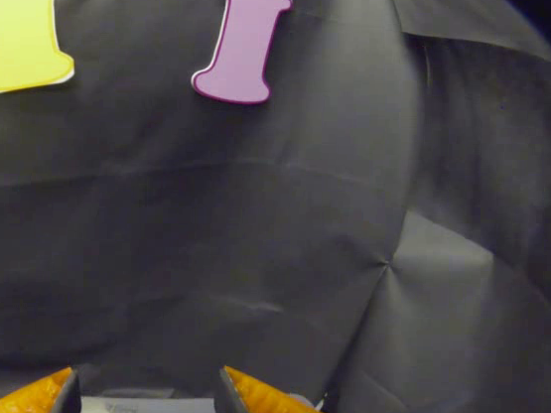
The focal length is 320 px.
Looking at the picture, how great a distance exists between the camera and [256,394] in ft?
0.371

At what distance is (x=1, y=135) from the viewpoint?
29.6 centimetres

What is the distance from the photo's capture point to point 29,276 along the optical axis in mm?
381

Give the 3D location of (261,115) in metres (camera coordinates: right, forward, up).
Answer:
(-0.011, 0.440, 0.147)

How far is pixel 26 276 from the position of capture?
1.241 ft

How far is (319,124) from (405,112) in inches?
7.25

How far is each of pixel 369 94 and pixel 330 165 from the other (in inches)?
6.17

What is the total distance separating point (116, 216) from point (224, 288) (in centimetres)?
23.4

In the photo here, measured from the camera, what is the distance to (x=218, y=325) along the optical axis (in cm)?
54.9

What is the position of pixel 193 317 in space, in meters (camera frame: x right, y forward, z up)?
(-0.140, 0.526, -0.227)

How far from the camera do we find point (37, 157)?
1.092ft

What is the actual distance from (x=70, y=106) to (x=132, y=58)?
10.8 centimetres

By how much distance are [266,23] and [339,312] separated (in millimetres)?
563

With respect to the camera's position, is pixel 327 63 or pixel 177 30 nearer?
pixel 177 30

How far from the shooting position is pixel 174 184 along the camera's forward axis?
431 millimetres

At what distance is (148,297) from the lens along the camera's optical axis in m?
0.481

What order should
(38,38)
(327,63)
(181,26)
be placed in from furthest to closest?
1. (327,63)
2. (181,26)
3. (38,38)

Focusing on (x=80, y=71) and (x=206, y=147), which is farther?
(x=206, y=147)

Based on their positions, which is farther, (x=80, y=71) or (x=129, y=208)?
(x=129, y=208)

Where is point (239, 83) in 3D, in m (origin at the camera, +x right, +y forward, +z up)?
(-0.034, 0.405, 0.190)

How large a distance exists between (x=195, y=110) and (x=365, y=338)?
0.539 m

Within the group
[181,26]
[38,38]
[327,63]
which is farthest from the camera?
[327,63]

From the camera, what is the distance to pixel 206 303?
527mm
